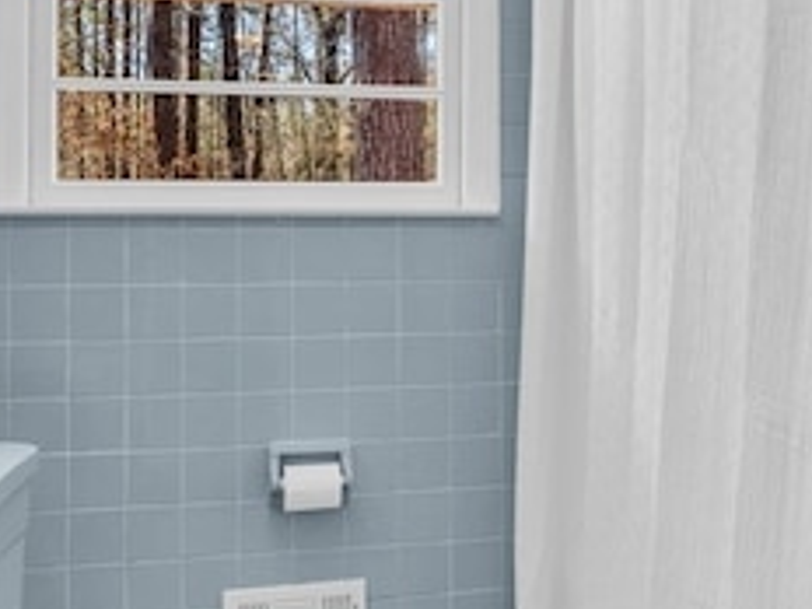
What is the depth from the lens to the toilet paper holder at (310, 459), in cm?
220.5
